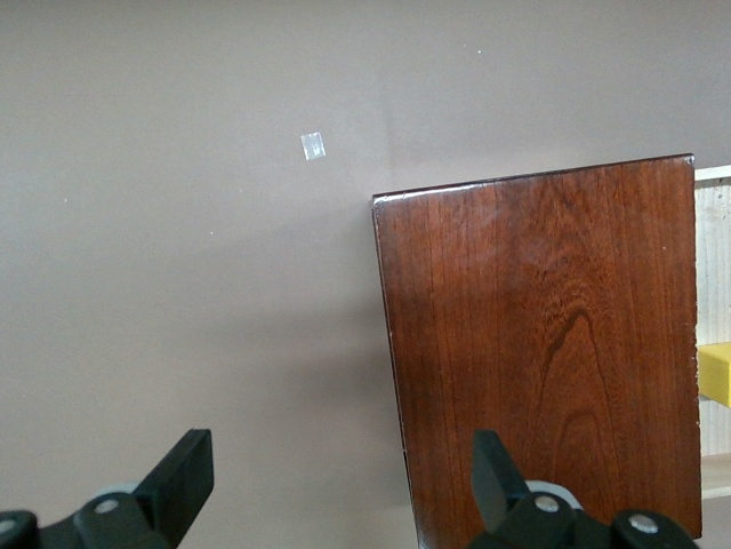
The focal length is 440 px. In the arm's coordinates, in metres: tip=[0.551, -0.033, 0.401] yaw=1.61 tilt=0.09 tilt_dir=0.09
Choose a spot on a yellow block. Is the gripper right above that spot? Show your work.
Yellow block: at (714, 357)
Spot straight below the gripper: (359, 274)
Offset right in the image ≈ 0.350 m
Offset up in the image ≈ -0.067 m
Image right, in the arm's axes = (cos(yaw), sin(yaw)) = (cos(1.61), sin(1.61)) = (-0.039, 0.999)
Image up, in the arm's axes = (-sin(yaw), cos(yaw)) = (-0.999, -0.039)
Move = offset right × image right + offset up × image up = 0.350 × (-0.039, 0.999) + (-0.067) × (-0.999, -0.039) = (0.053, 0.352) m
Goal = tip + move = (0.551, -0.033) + (0.053, 0.352) = (0.604, 0.319) m
Length of the move = √(0.053² + 0.352²) = 0.356 m
Lined up (within 0.02 m)? 0.356 ≥ 0.02, so no
